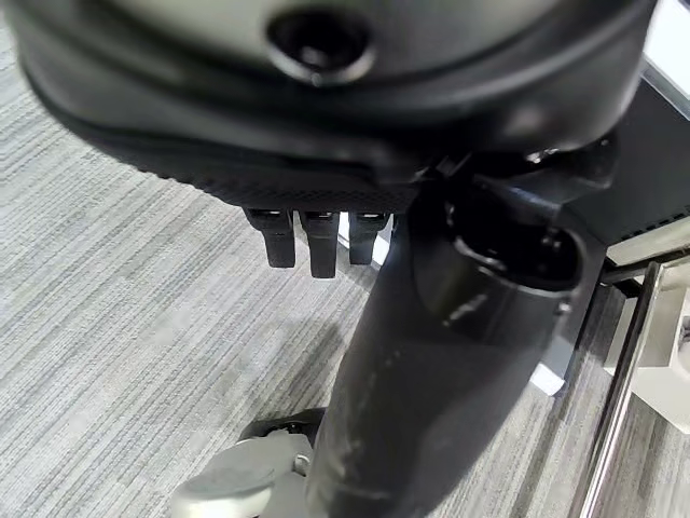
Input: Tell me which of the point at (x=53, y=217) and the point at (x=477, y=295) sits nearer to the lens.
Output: The point at (x=477, y=295), it seems.
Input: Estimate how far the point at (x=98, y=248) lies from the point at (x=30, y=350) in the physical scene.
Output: approx 19.2 centimeters
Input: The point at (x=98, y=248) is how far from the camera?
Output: Close to 58.9 centimeters.
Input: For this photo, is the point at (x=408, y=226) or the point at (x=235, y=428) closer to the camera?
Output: The point at (x=408, y=226), by the look of it.
